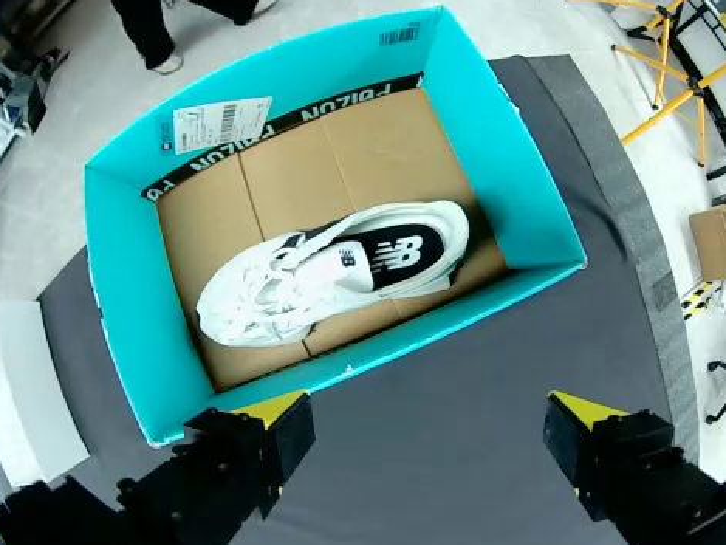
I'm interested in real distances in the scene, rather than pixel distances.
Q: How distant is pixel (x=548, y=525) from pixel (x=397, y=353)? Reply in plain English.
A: The 3D distance between pixel (x=397, y=353) and pixel (x=548, y=525) comes to 0.441 metres.
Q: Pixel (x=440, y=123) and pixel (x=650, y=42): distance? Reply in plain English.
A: Pixel (x=650, y=42) lies at a distance from pixel (x=440, y=123) of about 2.559 metres.
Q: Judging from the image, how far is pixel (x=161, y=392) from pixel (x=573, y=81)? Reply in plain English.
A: Taking depth into account, pixel (x=161, y=392) and pixel (x=573, y=81) are 0.701 metres apart.
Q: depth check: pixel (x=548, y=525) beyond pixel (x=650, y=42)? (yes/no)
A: No.
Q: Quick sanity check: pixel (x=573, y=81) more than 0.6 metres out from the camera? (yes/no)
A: No.
